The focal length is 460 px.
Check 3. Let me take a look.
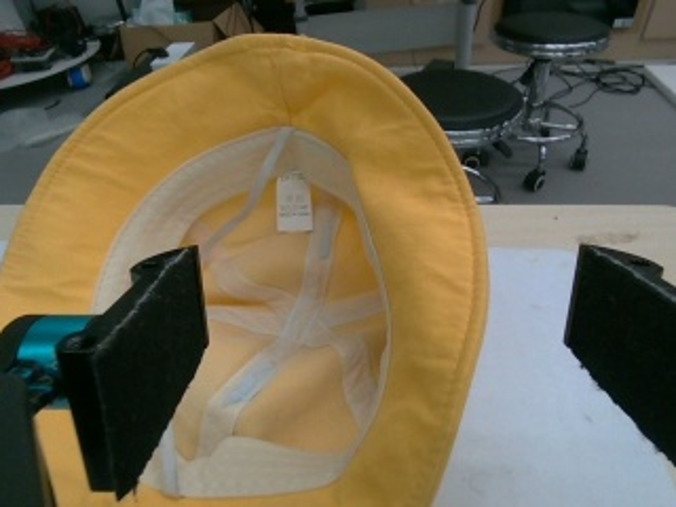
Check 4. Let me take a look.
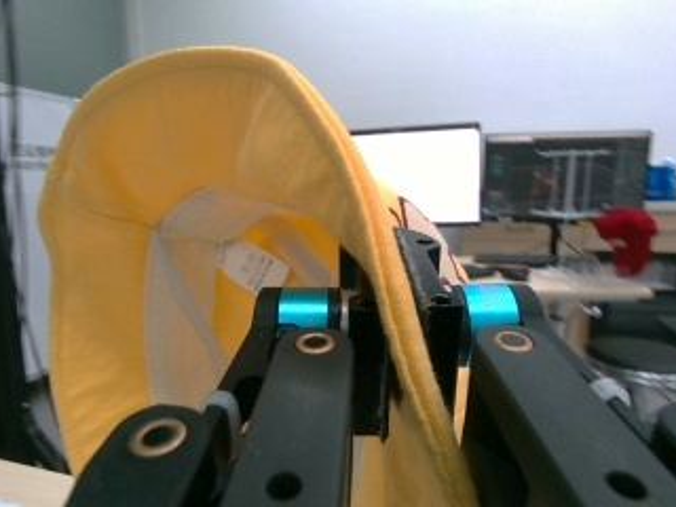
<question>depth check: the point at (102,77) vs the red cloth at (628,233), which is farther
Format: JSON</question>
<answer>{"answer": "point at (102,77)"}</answer>
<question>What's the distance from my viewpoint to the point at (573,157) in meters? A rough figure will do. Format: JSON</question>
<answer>{"answer_m": 1.56}</answer>
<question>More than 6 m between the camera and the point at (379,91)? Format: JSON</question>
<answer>{"answer": false}</answer>
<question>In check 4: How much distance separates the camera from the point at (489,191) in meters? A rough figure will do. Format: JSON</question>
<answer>{"answer_m": 1.75}</answer>
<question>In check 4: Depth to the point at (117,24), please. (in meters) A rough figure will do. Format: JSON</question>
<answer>{"answer_m": 3.15}</answer>
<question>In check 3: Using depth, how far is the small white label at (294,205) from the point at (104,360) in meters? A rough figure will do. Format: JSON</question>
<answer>{"answer_m": 0.19}</answer>
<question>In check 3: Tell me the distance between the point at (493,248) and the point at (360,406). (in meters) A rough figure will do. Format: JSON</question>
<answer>{"answer_m": 0.14}</answer>
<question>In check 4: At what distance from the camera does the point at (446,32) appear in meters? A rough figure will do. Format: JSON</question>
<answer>{"answer_m": 2.71}</answer>
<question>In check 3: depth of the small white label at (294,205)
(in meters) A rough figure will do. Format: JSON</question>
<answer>{"answer_m": 0.25}</answer>
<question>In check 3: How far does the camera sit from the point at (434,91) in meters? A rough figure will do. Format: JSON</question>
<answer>{"answer_m": 1.05}</answer>
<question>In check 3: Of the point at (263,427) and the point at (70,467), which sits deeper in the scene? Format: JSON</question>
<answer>{"answer": "point at (263,427)"}</answer>
